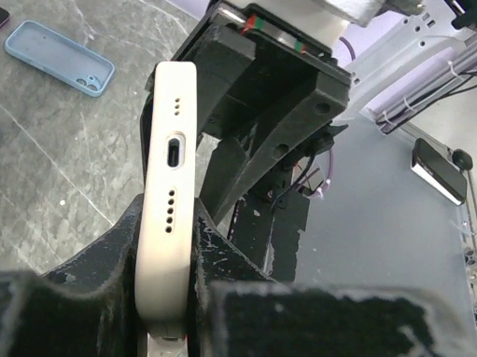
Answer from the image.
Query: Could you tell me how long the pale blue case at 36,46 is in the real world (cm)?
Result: 15.5 cm
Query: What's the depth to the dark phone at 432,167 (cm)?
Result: 87.8 cm
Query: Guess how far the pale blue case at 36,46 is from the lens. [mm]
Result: 600 mm
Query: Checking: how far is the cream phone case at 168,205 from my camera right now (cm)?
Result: 9.5 cm
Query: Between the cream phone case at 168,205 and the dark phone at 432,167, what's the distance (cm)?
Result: 95.2 cm
